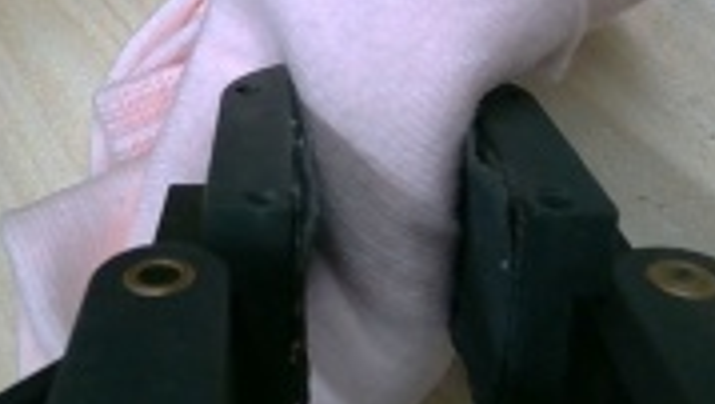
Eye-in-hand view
depth of the spot at column 333, row 94
Give it in mm.
About 84 mm.
What is the direct line distance between the spot at column 89, row 382 and the spot at column 333, row 94? Give it in mm.
About 38 mm.
What's the camera depth reading for the spot at column 545, row 350? Give it in mm.
About 74 mm.
What's the depth to the spot at column 689, row 150? Give it in mm.
About 110 mm.
Work out how far the spot at column 401, row 362 is from the camera's viewpoint. Give it in mm.
About 91 mm.
How far off is the spot at column 401, row 362 from the spot at column 461, row 34? Give it in mm.
About 34 mm.
